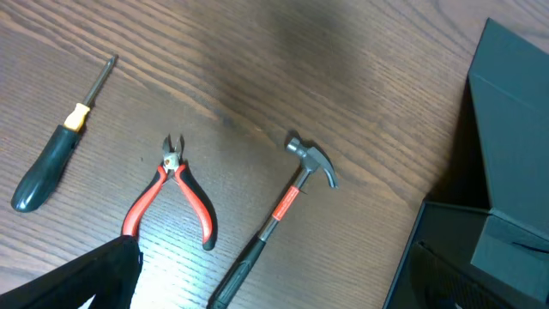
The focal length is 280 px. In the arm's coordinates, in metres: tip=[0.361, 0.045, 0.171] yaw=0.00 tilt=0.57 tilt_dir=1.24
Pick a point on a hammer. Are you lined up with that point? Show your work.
Hammer: pixel (313, 160)
Where the gripper would land: (236, 203)
Gap right in the image ≈ 0.073 m
Gap up in the image ≈ 0.044 m
Image right, in the arm's axes = (cos(yaw), sin(yaw)) = (cos(0.00), sin(0.00)) = (1.000, 0.000)
Image up, in the arm's axes = (-sin(yaw), cos(yaw)) = (0.000, 1.000)
Move = gap right × image right + gap up × image up = 0.073 × (1.000, 0.000) + 0.044 × (0.000, 1.000) = (0.073, 0.044) m
Goal = tip + move = (0.361, 0.045) + (0.073, 0.044) = (0.434, 0.089) m
Length of the move = √(0.073² + 0.044²) = 0.085 m
Lined up (within 0.02 m)? 0.085 ≥ 0.02, so no
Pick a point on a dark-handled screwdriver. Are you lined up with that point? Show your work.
Dark-handled screwdriver: pixel (37, 185)
Where the gripper would land: (236, 203)
Gap right in the image ≈ -0.164 m
Gap up in the image ≈ 0.016 m
Image right, in the arm's axes = (cos(yaw), sin(yaw)) = (cos(0.00), sin(0.00)) = (1.000, 0.000)
Image up, in the arm's axes = (-sin(yaw), cos(yaw)) = (0.000, 1.000)
Move = gap right × image right + gap up × image up = -0.164 × (1.000, 0.000) + 0.016 × (0.000, 1.000) = (-0.164, 0.016) m
Goal = tip + move = (0.361, 0.045) + (-0.164, 0.016) = (0.197, 0.061) m
Length of the move = √((-0.164)² + 0.016²) = 0.165 m
Lined up (within 0.02 m)? 0.165 ≥ 0.02, so no
